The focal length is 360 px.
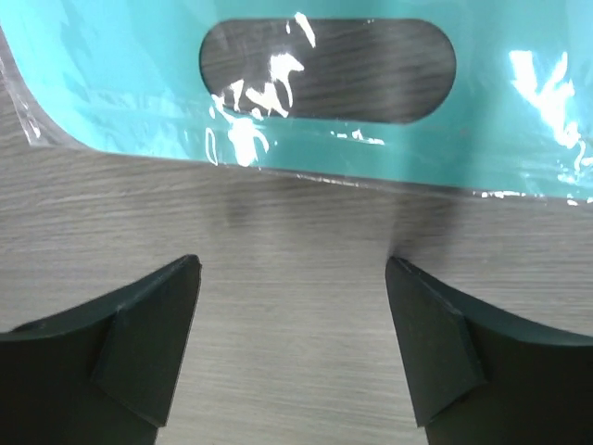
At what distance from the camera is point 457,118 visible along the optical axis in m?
0.116

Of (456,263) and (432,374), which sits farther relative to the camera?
(456,263)

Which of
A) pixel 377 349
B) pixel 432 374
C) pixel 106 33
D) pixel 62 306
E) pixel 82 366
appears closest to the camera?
pixel 82 366

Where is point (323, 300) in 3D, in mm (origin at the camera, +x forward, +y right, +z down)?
(172, 12, 37)

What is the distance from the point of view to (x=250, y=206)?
15.5cm

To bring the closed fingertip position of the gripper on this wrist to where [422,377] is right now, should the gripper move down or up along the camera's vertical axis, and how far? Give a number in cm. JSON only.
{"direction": "down", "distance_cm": 3.0}

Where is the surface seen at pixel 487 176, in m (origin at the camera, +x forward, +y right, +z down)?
(0.123, 0.065, -0.016)

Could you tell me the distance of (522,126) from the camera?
0.368ft

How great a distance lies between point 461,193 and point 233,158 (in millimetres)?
87

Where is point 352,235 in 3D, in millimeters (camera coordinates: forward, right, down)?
(149, 22, 5)

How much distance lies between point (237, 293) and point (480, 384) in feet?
0.424

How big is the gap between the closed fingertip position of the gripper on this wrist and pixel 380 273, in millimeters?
39

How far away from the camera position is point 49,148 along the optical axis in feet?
0.552

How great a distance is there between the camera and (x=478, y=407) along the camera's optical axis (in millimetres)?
77

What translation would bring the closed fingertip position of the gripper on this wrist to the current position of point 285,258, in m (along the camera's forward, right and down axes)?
(0.015, -0.003, -0.002)

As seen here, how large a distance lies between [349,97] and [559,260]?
9.6 cm

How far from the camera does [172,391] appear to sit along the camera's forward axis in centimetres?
12.3

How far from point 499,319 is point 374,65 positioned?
0.082 meters

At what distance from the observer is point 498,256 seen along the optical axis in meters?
0.137

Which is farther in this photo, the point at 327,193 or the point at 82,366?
the point at 327,193

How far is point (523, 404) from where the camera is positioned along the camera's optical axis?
63 millimetres

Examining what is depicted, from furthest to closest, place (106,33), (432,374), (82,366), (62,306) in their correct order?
(62,306) > (106,33) > (432,374) > (82,366)

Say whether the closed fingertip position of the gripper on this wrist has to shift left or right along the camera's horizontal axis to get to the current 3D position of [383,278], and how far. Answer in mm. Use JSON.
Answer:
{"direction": "right", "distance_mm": 40}

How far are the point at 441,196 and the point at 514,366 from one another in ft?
0.251

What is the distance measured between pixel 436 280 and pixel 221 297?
0.113m

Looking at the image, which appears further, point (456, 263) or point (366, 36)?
point (456, 263)

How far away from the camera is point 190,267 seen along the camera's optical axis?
0.461ft
